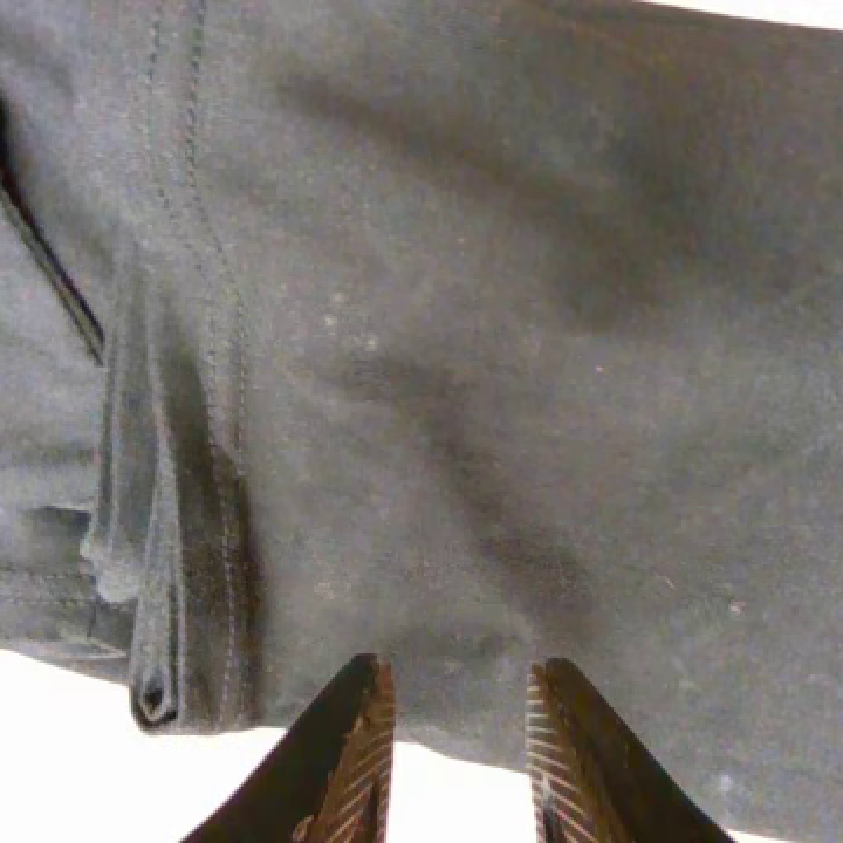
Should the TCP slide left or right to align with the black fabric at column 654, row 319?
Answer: right
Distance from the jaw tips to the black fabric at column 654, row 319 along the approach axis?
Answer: 6.9 centimeters
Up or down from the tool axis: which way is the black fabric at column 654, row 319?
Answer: up
